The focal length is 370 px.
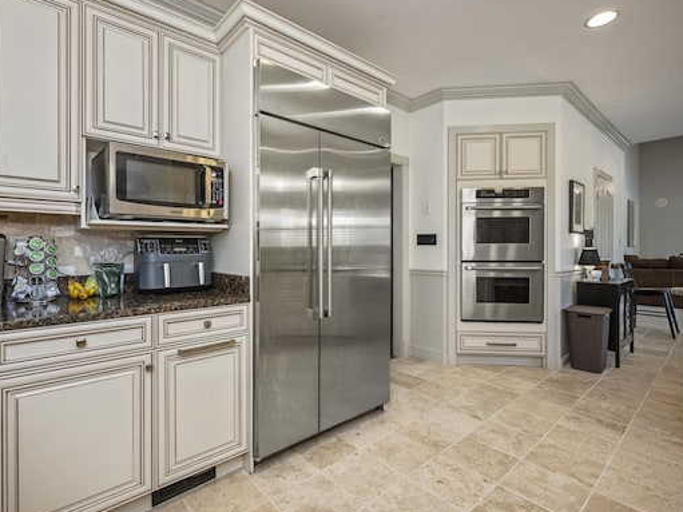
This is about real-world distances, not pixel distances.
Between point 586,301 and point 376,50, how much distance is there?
126 inches

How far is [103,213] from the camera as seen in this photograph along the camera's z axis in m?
1.70

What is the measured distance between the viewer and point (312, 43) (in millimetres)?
2142

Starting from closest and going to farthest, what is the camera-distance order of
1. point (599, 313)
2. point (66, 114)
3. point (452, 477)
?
point (66, 114) → point (452, 477) → point (599, 313)

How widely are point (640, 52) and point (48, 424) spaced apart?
15.2ft

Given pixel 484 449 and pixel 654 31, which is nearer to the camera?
pixel 484 449

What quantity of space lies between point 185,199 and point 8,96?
830 millimetres

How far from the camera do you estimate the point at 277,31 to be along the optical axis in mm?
1998

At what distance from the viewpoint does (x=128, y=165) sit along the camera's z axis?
1715 mm

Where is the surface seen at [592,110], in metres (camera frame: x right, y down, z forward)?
(2.82, -1.65, 4.47)

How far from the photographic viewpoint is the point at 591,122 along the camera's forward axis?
15.1 ft

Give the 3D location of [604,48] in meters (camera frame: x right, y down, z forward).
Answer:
(2.08, -1.65, 3.15)

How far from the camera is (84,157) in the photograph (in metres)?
1.70

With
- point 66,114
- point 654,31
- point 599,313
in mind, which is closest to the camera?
point 66,114

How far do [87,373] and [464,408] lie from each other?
2416 mm

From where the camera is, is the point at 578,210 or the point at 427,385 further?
the point at 578,210

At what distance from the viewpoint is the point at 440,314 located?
3821 millimetres

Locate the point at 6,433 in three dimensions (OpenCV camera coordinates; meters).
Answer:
(-1.19, 0.63, 1.22)

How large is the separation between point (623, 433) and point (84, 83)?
364cm

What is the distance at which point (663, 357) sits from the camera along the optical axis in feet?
13.6

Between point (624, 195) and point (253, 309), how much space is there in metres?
7.29

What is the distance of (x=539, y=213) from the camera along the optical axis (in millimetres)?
3717

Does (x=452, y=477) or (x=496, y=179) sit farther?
(x=496, y=179)
